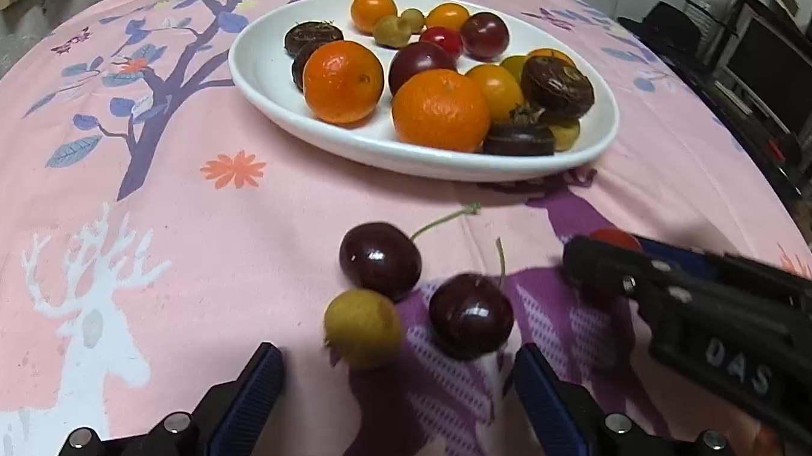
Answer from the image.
- estimated width of the yellow-green fruit at (361, 321): 0.024 m
- the red cherry tomato at (441, 36) camera distance: 0.225 m
- the yellow-green fruit at (361, 321) camera depth: 0.110 m
- Euclidean distance the yellow-green fruit at (361, 321) to the white plate at (258, 60): 0.191 m
